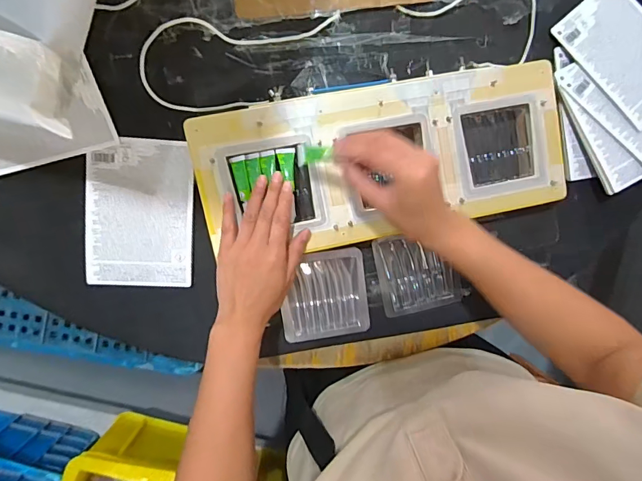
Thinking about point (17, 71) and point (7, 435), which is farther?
point (7, 435)

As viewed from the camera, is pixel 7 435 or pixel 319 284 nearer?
pixel 319 284

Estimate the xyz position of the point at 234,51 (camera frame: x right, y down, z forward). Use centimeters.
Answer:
(-9.7, -21.5, 48.7)

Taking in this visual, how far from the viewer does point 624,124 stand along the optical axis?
1.606 feet

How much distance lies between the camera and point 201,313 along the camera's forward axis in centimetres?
50.9

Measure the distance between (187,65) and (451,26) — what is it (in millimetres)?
316

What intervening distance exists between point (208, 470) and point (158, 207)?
0.933ft

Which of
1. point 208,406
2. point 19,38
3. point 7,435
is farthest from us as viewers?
point 7,435

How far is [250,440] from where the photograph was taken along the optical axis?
417 millimetres

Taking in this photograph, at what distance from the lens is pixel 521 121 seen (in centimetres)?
49.3

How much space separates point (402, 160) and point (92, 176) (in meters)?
0.35

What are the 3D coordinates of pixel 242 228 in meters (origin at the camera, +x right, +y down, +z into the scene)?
(-0.082, -0.013, 0.456)

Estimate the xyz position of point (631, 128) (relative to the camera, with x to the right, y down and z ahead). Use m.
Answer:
(0.386, -0.139, 0.488)

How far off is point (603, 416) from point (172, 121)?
19.38 inches

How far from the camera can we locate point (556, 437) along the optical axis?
0.824 ft

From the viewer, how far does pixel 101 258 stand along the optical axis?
50.4 centimetres

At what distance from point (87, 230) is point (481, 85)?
0.48 m

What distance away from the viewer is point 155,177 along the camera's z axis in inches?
19.75

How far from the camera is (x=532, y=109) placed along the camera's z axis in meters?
0.48

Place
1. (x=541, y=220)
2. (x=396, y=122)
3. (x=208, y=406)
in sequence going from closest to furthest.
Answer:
(x=208, y=406) → (x=396, y=122) → (x=541, y=220)

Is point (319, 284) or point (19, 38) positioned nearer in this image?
point (19, 38)

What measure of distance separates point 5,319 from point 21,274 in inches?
16.68

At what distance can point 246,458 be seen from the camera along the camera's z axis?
1.341 feet
